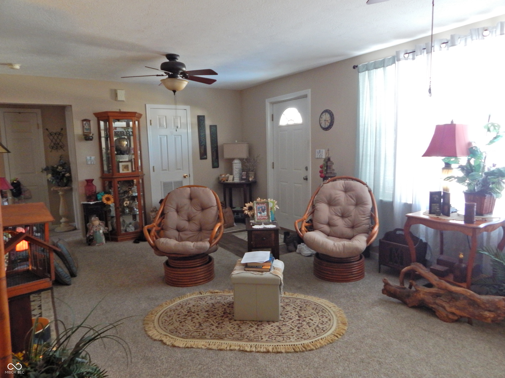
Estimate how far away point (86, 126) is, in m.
4.659
